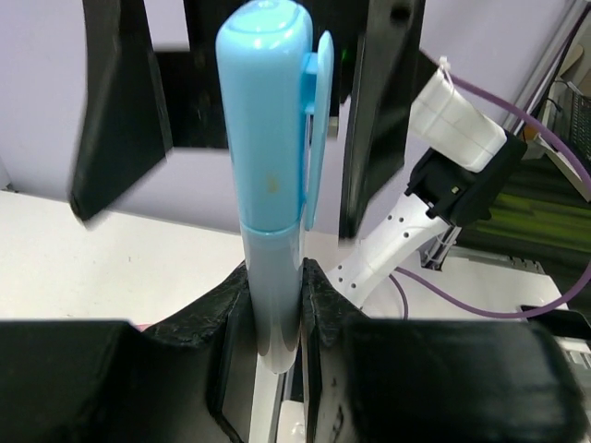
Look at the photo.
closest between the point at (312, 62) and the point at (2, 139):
The point at (312, 62)
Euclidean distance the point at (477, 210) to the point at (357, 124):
39.0 cm
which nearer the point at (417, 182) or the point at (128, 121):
The point at (128, 121)
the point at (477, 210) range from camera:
44.8 cm
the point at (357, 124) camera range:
11.7 cm
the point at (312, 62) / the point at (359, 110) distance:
6.1 cm
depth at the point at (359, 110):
11.9 cm
